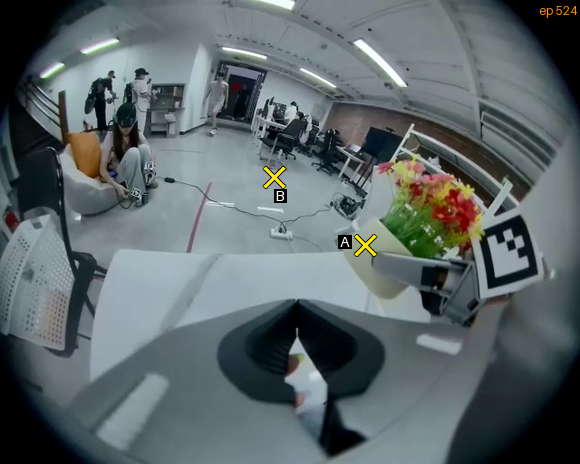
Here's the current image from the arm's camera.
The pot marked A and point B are 2.13 metres apart.
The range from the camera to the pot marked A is 0.18 metres.
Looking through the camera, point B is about 2.08 metres away.
